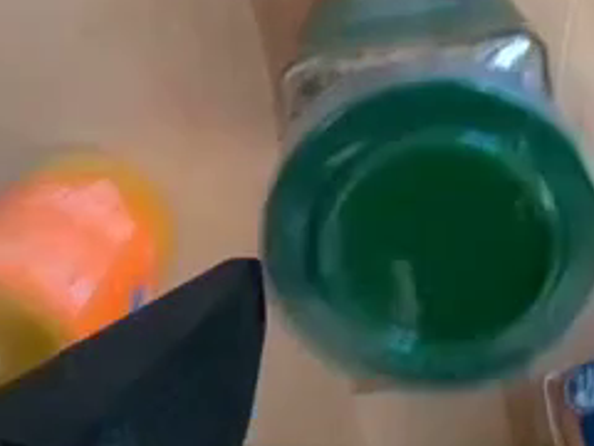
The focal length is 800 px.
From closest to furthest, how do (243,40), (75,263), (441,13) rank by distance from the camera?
(441,13)
(75,263)
(243,40)

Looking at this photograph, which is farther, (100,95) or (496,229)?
(100,95)

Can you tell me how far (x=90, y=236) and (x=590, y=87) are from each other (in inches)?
4.96

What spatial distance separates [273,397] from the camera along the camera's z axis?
248mm

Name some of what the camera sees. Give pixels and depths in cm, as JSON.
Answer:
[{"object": "orange-capped jar", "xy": [21, 273], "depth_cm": 16.8}, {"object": "upright green-lidded jar", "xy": [434, 221], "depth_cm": 10.6}]

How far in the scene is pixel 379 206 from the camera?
0.106m

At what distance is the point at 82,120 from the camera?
0.704ft

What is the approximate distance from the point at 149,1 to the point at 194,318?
12.9 cm

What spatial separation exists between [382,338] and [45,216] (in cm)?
10.0

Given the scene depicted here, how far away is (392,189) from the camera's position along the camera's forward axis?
0.105 m

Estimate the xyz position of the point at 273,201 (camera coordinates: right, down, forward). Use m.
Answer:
(-0.003, -0.003, 0.112)

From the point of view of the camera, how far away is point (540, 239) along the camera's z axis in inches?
4.12

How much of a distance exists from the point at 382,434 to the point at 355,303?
150mm

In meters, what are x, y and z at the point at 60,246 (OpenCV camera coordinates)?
(-0.049, 0.004, 0.180)

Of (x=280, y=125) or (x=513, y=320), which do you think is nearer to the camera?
(x=513, y=320)

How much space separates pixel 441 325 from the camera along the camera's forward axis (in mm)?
110

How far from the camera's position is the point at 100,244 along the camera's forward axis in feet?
0.616

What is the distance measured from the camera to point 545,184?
0.338 feet
